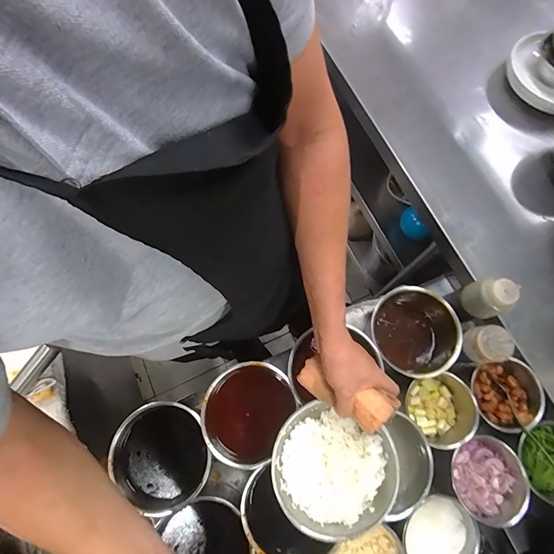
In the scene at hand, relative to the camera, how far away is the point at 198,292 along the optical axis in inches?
12.26

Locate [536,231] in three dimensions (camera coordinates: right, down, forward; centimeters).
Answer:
(53.6, -9.4, 68.7)

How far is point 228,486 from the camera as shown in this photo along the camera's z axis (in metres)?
0.628

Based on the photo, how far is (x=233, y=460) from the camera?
1.763ft

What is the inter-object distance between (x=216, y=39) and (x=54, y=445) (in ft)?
1.416

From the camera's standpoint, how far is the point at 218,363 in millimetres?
1458

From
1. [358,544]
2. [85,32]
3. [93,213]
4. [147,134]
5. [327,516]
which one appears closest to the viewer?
[85,32]

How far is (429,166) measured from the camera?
0.729m

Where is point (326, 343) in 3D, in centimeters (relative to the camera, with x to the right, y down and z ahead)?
(6.5, 8.6, 44.2)

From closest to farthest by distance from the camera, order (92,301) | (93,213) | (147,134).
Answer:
(93,213) < (147,134) < (92,301)

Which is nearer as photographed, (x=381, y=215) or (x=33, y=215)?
(x=33, y=215)

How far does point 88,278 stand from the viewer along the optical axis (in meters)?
0.239

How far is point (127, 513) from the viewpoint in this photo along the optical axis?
40.9 centimetres

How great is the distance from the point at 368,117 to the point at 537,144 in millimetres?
367

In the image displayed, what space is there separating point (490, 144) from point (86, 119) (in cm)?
89.0

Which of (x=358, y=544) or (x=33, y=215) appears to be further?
(x=358, y=544)

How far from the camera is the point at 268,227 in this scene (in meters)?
0.371

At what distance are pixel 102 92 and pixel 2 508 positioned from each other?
0.405 m

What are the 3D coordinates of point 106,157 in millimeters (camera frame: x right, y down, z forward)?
(-92, -64, 186)

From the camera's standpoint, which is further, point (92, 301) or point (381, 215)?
point (381, 215)

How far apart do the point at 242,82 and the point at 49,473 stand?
428 mm

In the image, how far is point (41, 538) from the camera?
354 mm

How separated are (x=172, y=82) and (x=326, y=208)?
0.734 feet
